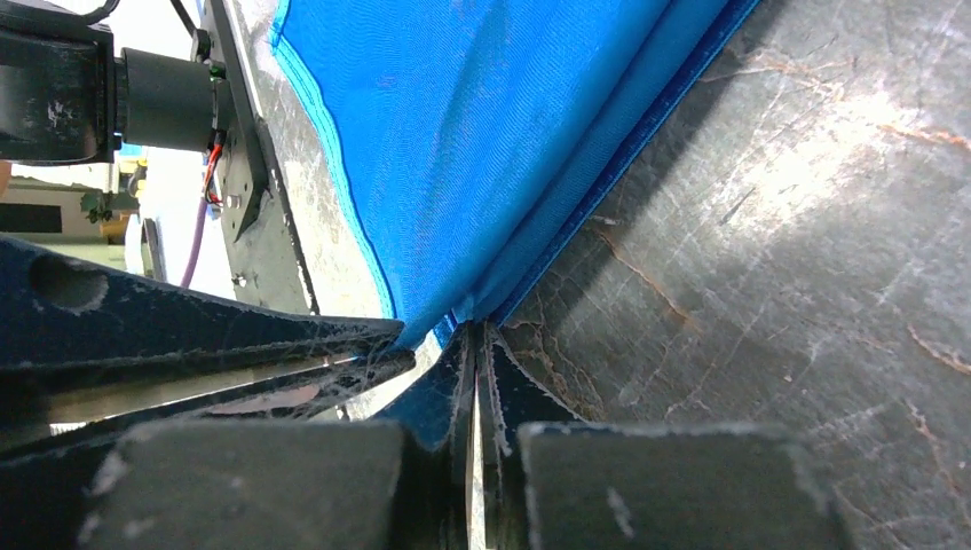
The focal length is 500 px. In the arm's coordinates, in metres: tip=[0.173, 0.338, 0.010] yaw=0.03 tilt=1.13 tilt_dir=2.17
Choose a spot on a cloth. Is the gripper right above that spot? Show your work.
Cloth: pixel (487, 103)
Where the gripper would land: (477, 332)
Gap right in the picture ≈ 0.017 m
Gap up in the picture ≈ 0.062 m
Picture right, in the arm's axes = (cos(yaw), sin(yaw)) = (cos(0.03), sin(0.03)) = (1.000, 0.030)
Picture up, in the arm's axes = (-sin(yaw), cos(yaw)) = (-0.030, 1.000)
Move = gap right * picture right + gap up * picture up = 0.017 * (1.000, 0.030) + 0.062 * (-0.030, 1.000) = (0.015, 0.063) m
Target = tip + move = (0.173, 0.338) + (0.015, 0.063) = (0.188, 0.401) m
Length of the move = sqrt(0.015^2 + 0.063^2) = 0.065 m
Lined up (within 0.02 m)? 0.065 >= 0.02, so no
